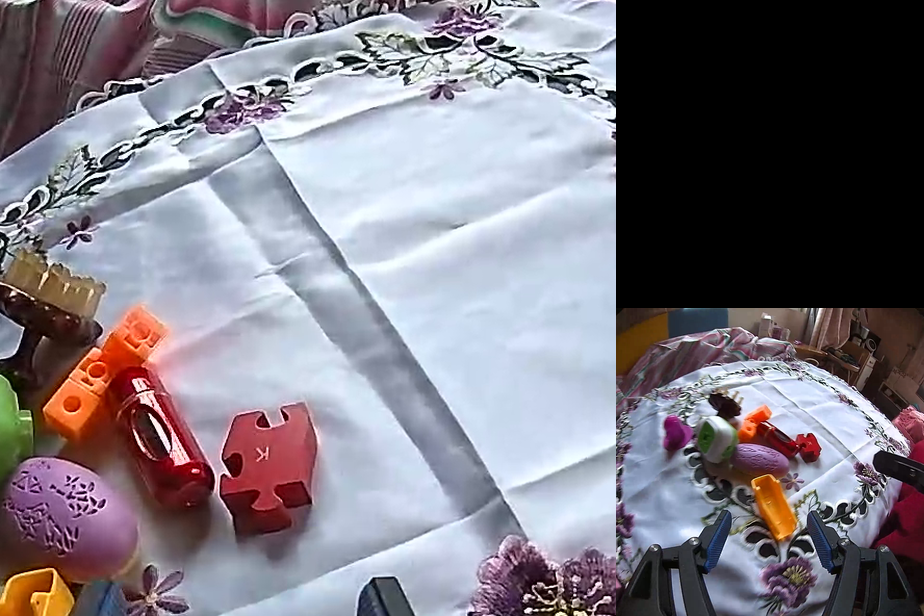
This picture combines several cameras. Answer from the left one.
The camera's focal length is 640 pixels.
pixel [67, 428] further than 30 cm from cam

no

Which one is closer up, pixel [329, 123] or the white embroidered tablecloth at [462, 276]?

Pretty sure it's the white embroidered tablecloth at [462, 276].

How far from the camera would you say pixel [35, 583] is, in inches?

8.1 in from the camera.

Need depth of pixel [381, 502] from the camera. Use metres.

The depth is 0.222 m.

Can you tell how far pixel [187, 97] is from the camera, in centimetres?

50.0 cm, roughly.

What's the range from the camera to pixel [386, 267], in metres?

It's roughly 0.311 m from the lens.

